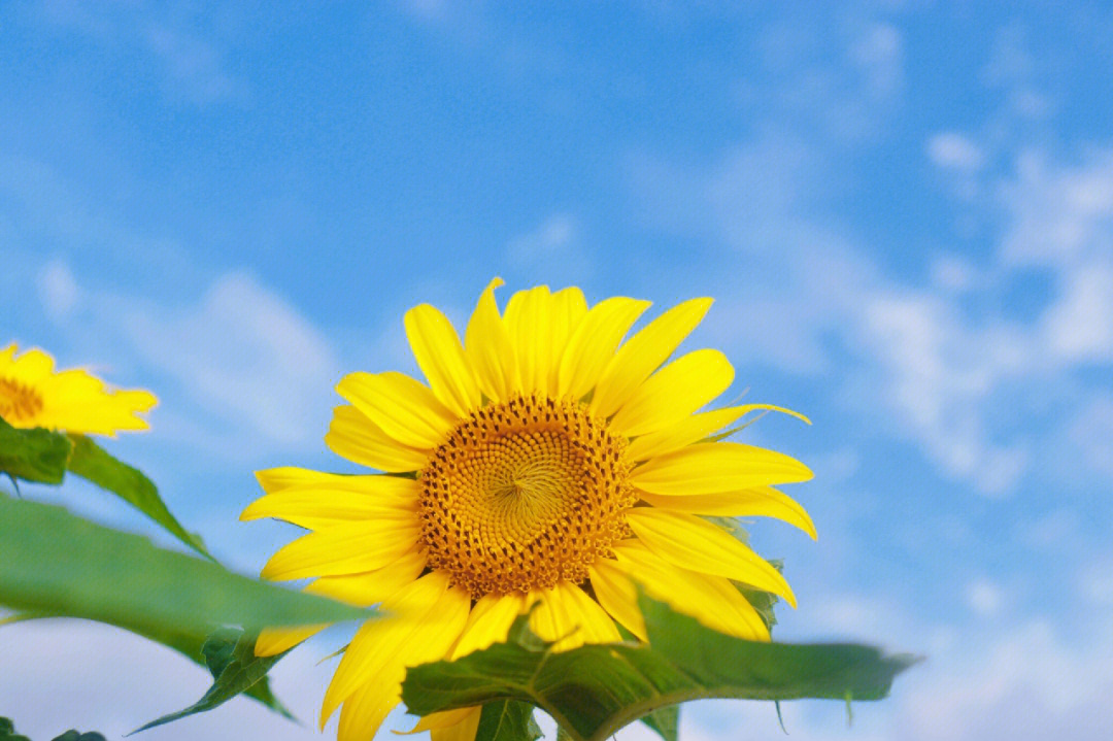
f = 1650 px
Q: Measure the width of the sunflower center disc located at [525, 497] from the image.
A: approx. 8.2 centimeters
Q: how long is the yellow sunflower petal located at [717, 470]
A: approx. 6.1 centimeters
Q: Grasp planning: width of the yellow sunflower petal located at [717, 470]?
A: approx. 1.7 centimeters
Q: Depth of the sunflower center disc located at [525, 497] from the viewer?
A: approx. 61.4 centimeters
